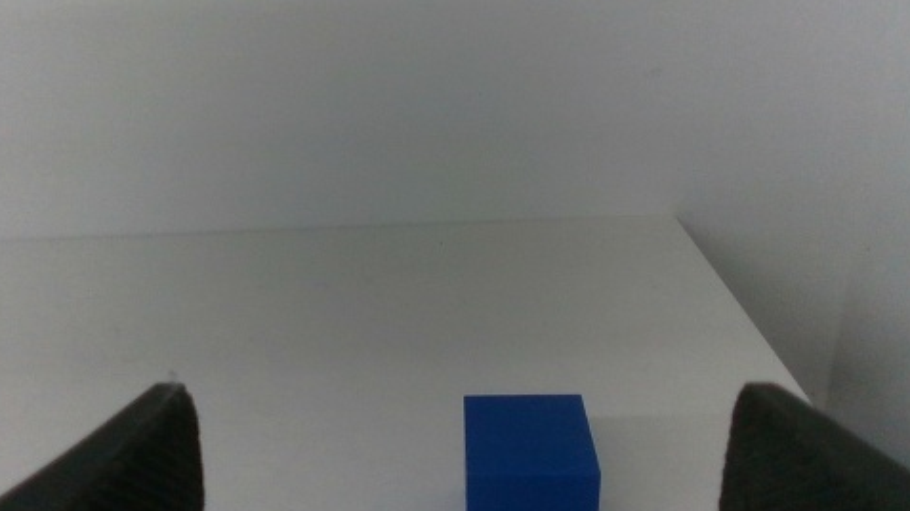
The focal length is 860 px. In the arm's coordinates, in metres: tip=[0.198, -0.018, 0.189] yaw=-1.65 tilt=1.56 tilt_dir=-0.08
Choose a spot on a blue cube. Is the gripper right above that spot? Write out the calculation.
Blue cube: pixel (533, 475)
Going straight down, the gripper lands: below the picture
Error right in the picture ≈ 0.032 m
Error up in the picture ≈ 0.163 m
Picture right, in the arm's axes = (cos(yaw), sin(yaw)) = (cos(-1.65), sin(-1.65)) = (-0.079, -0.997)
Picture up, in the arm's axes = (-sin(yaw), cos(yaw)) = (0.997, -0.079)
Move = error right · picture right + error up · picture up = 0.032 · (-0.079, -0.997) + 0.163 · (0.997, -0.079) = (0.160, -0.045) m
New position = tip + move = (0.198, -0.018) + (0.160, -0.045) = (0.358, -0.063) m
Distance to move = √(0.160² + (-0.045)²) = 0.166 m
Lined up (within 0.02 m)? 0.166 ≥ 0.02, so no
